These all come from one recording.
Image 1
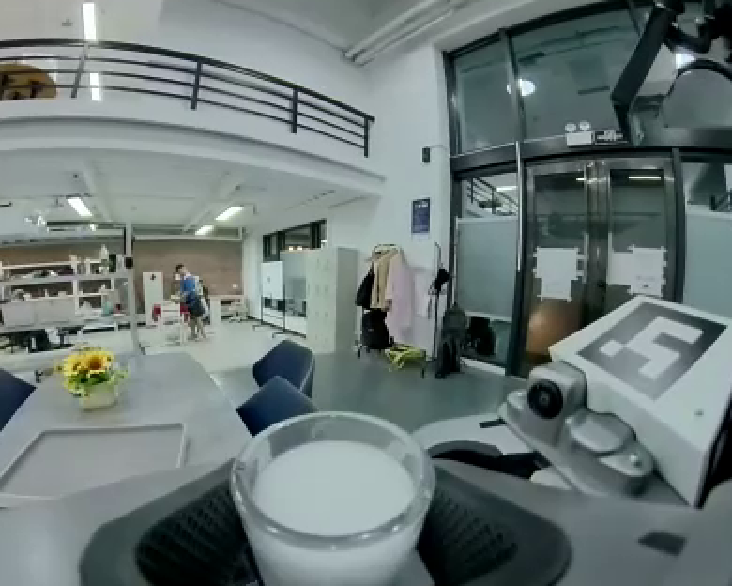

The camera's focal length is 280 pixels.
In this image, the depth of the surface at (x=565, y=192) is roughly 2.8 meters.
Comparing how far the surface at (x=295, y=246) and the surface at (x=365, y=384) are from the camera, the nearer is the surface at (x=365, y=384).
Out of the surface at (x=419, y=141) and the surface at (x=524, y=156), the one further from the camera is the surface at (x=419, y=141).
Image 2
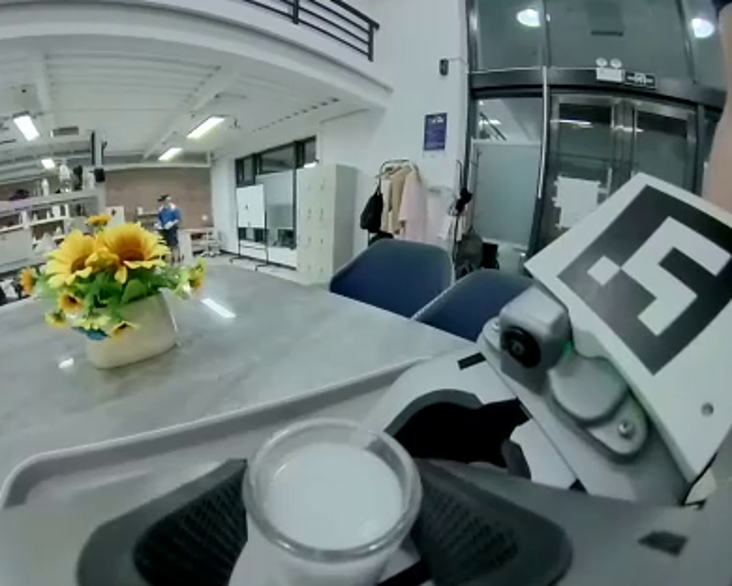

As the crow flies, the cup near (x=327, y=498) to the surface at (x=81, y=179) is 2.6 meters.
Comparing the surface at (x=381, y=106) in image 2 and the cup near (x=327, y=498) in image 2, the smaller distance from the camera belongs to the cup near (x=327, y=498) in image 2.
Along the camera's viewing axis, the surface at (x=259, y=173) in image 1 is 3.3 meters out.
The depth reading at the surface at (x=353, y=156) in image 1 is 3.9 meters.
